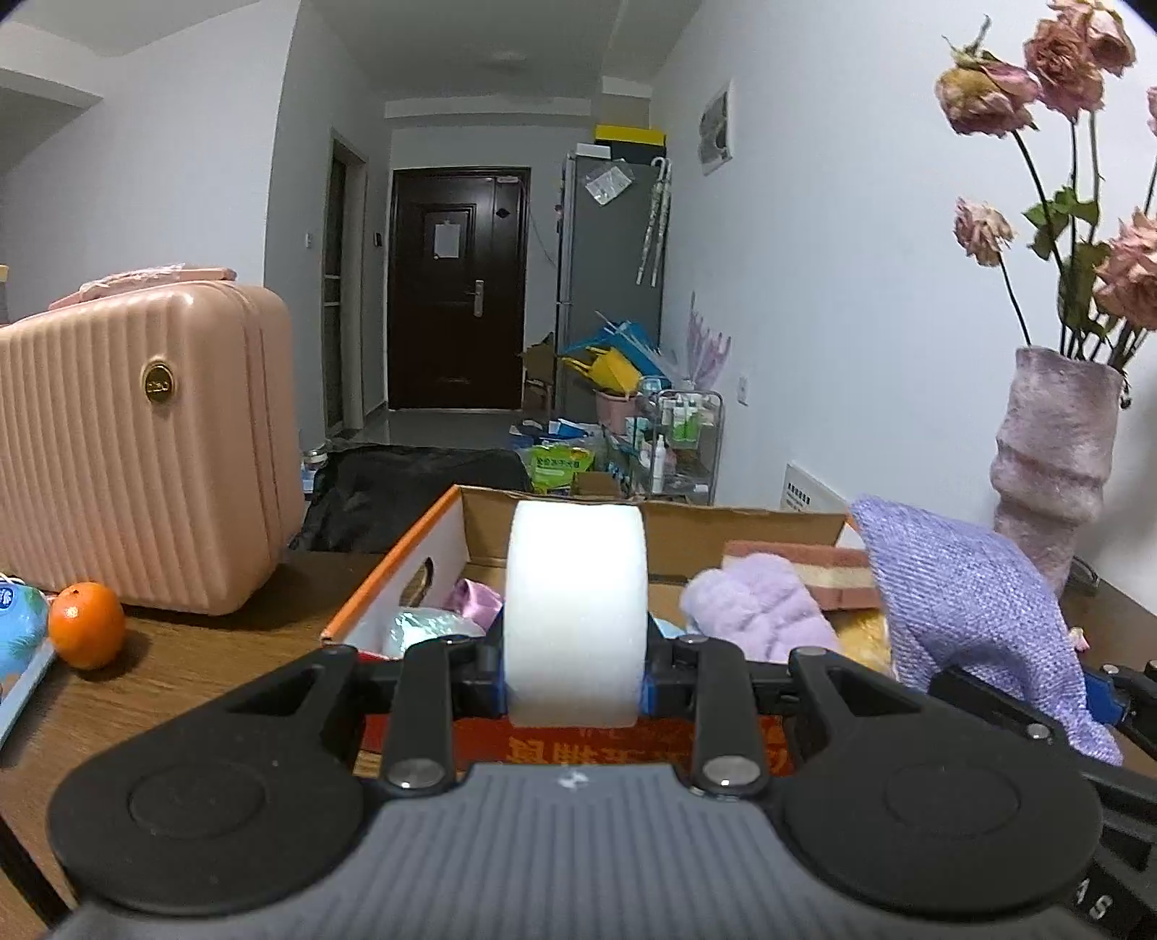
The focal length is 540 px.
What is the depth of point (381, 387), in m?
4.38
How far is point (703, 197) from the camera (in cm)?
203.8
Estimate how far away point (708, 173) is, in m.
1.94
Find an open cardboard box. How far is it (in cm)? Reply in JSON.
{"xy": [406, 557], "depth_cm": 31.6}
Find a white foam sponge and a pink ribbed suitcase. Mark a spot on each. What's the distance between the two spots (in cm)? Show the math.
White foam sponge: pixel (575, 615), depth ~ 10.7 cm
Pink ribbed suitcase: pixel (138, 449), depth ~ 26.4 cm
Offset across the image ~ 28.6 cm
Depth offset = 26.4 - 10.7 = 15.7 cm
Distance = sqrt(offset across the image**2 + depth offset**2) = sqrt(28.6**2 + 15.7**2) = 32.6 cm
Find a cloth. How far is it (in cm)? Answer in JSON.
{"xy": [962, 608], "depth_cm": 13.2}
